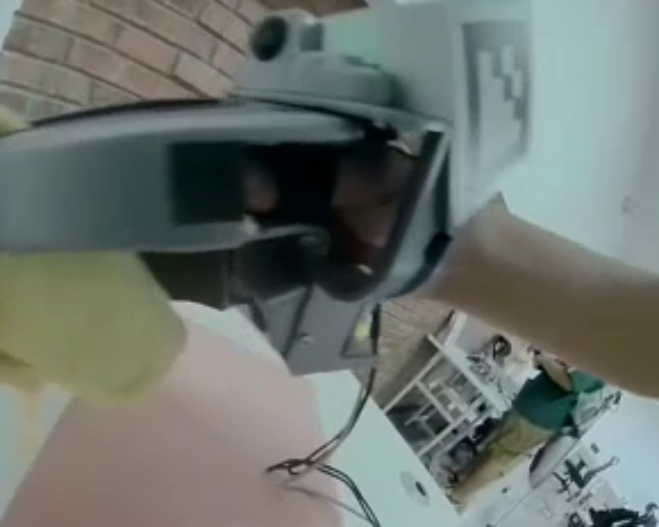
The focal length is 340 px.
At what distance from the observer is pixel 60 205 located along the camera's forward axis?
7.6 centimetres

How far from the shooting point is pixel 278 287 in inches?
5.57

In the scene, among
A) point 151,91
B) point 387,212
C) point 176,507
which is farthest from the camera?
point 151,91

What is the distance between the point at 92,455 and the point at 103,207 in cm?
16.9

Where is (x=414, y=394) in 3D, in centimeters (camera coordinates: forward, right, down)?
(236.9, 63.2, 87.9)

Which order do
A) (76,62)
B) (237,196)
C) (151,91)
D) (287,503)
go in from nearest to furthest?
(237,196), (287,503), (76,62), (151,91)

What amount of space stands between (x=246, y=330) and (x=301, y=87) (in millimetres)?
488

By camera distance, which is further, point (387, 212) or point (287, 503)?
point (287, 503)

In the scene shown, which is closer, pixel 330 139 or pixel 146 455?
pixel 330 139

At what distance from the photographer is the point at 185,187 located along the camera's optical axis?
9.6 centimetres

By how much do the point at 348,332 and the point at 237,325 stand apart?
434 millimetres

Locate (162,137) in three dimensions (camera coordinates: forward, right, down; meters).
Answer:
(0.088, -0.042, -0.036)

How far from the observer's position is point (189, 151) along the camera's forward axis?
93 millimetres

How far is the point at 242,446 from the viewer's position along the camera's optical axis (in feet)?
0.83

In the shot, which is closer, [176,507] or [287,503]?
[176,507]

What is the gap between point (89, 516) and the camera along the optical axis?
0.12 metres

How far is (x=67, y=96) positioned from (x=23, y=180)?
2.099 feet

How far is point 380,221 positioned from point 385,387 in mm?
2327

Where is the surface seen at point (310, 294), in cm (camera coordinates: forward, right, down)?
(14.4, -0.8, 1.2)

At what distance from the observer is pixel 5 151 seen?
6.6 cm

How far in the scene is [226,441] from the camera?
245 millimetres

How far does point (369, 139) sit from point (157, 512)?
0.22 metres

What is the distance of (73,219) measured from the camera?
3.15 inches
